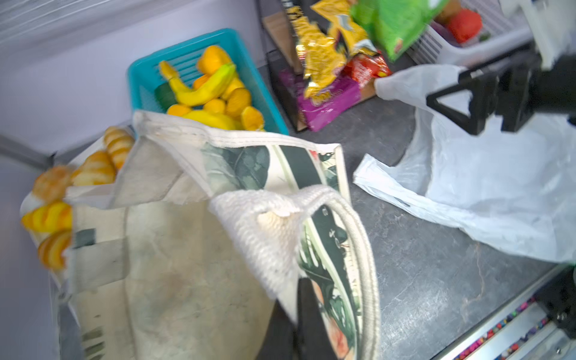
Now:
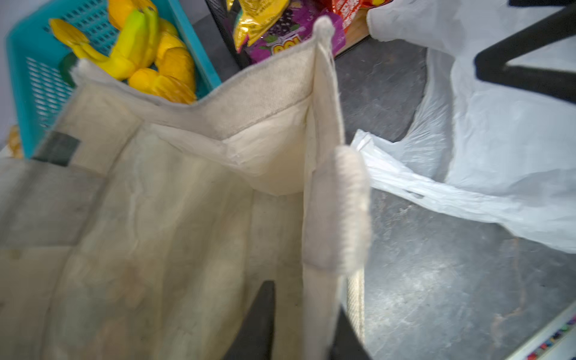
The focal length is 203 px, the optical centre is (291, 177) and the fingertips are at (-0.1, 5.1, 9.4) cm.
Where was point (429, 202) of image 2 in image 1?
[413, 209]
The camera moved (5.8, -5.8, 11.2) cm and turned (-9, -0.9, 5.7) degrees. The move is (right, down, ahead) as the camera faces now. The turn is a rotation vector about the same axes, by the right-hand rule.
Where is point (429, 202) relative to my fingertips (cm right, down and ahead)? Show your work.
Match in image 1: (413, 209)
Lens distortion: small
Corrected for the turn = (413, 209) rotated by (9, 0.9, -5.7) degrees = (417, 165)
Parallax in y = 165 - 202 = -37 px
Pixels from centre = 165 - 177 = -12 px
Depth = (focal length * move down - pixels from centre * move ahead) / parallax = (203 * (-5.8) - (-12) * 11.2) / (-37) = (-1177.4 - (-134.4)) / (-37) = -1043 / (-37) = 28.2 cm
Right of the camera ~ 19.2 cm
Down from the camera ~ 3.2 cm
Offset = (right, down, depth) - fingertips = (19.2, 3.2, 28.2) - (-0.1, 5.1, 9.4) = (19.3, -1.9, 18.8) cm
If I closed now, would that point be between the fingertips? no
